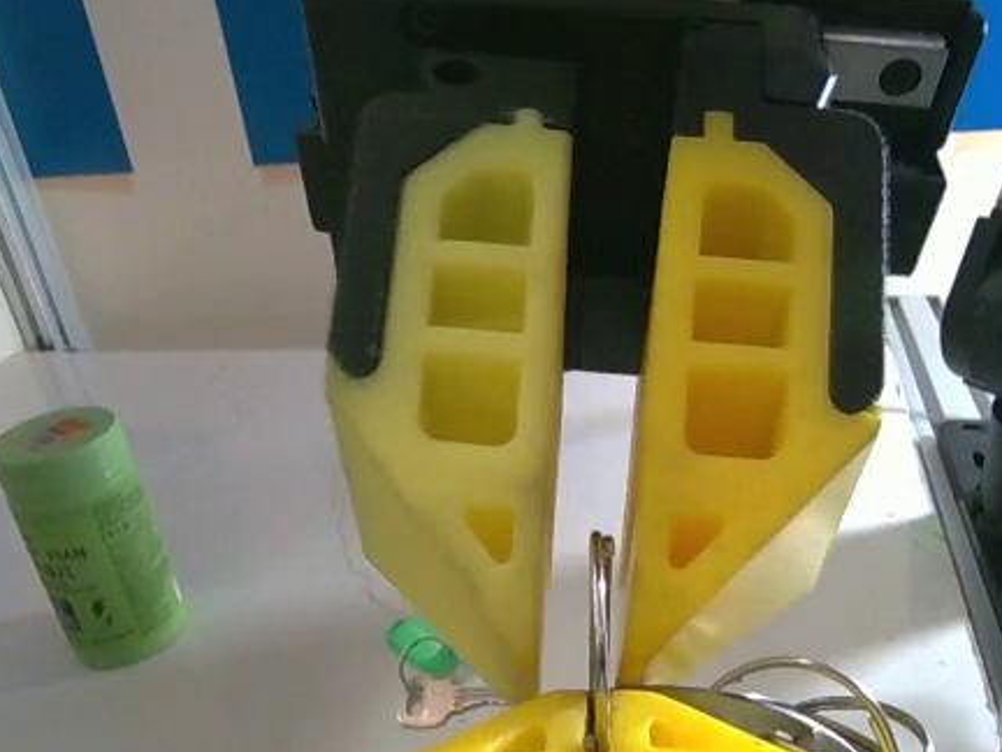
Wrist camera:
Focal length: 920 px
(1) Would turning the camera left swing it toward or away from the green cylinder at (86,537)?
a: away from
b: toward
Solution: b
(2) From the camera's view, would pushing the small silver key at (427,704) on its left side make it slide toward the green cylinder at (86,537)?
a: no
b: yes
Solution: a
